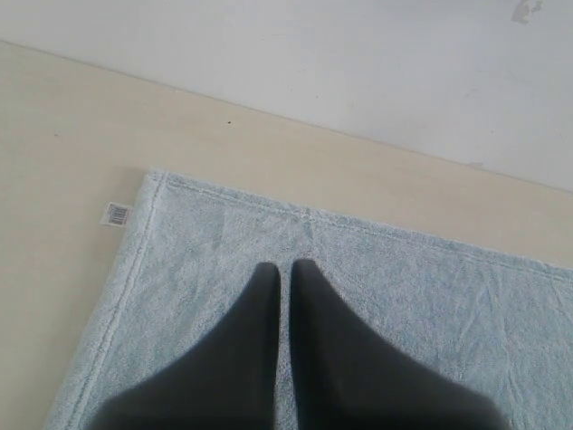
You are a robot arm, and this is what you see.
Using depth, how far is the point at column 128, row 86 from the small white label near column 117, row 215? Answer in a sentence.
The segment joining the point at column 128, row 86 and the small white label near column 117, row 215 has a length of 23.5cm.

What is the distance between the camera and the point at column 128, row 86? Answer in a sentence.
The point at column 128, row 86 has a depth from the camera of 59.5cm.

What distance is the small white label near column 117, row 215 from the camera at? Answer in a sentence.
Relative to the camera, the small white label near column 117, row 215 sits at a depth of 44.3cm.

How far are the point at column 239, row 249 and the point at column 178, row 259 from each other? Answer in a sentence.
The point at column 239, row 249 and the point at column 178, row 259 sit about 6.1cm from each other.

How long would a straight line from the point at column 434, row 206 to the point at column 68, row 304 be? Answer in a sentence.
Measured point to point, the point at column 434, row 206 and the point at column 68, row 304 are 43.3cm apart.

